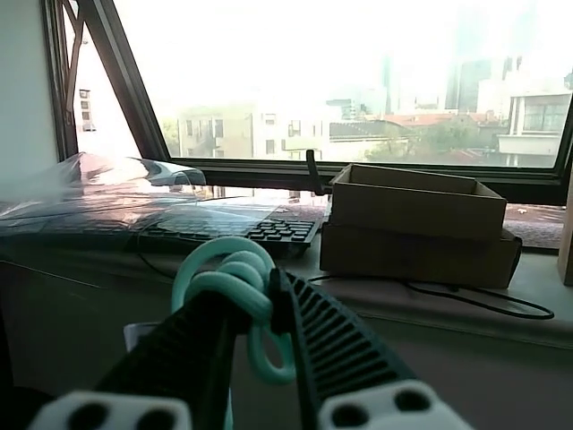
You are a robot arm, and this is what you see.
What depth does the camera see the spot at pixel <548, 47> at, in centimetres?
approximately 59.3 cm
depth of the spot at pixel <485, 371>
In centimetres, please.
approximately 37.8 cm
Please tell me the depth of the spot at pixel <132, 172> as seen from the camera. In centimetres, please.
approximately 66.5 cm
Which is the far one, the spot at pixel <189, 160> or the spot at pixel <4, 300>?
the spot at pixel <189, 160>
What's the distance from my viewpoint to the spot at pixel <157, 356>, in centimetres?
approximately 9.6 cm
